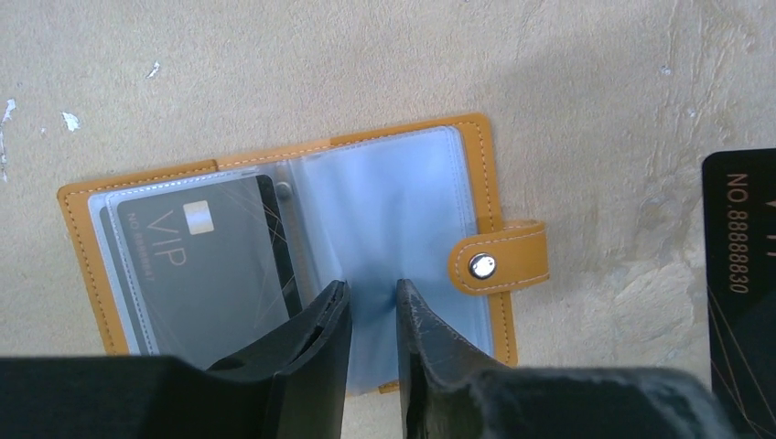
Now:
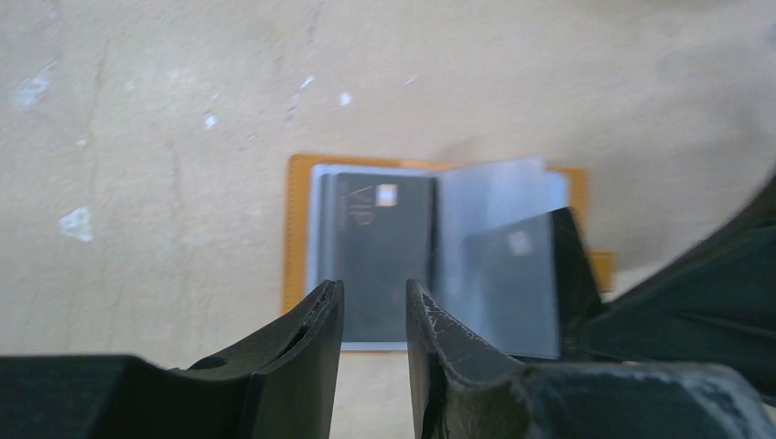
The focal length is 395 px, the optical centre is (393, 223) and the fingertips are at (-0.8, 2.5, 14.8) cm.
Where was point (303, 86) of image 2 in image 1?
[5, 119]
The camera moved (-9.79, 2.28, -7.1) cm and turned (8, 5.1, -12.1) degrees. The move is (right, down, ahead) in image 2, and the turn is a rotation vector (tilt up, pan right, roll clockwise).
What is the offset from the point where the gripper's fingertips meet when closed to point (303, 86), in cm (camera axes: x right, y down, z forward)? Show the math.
Same point in image 1: (5, 119)
Lens distortion: small
With the camera's turn undone = (5, 119) rotated by (-8, -5.1, 12.1) degrees = (-24, 83)
Parallax in x = -24 - 303 = -327 px
Pixels from centre = -24 - 393 = -417 px
Depth = (focal length * move right - pixels from centre * move ahead) / parallax = (395 * (-9.79) - (-417) * (-7.1)) / (-327) = (-3867.05 - 2960.7) / (-327) = -6827.75 / (-327) = 20.9 cm
Right of the camera = (x - centre x) * depth / focal length = (303 - 393) * 20.9 / 395 = -4.8 cm
Down from the camera = (y - centre y) * depth / focal length = (86 - 223) * 20.9 / 395 = -7.2 cm
From the fingertips = (right, down, depth) - fingertips = (-4.8, -7.2, 20.9) - (-0.8, 2.5, 14.8) = (-4.0, -9.7, 6.1) cm
Would the fingertips close on that exact spot? no
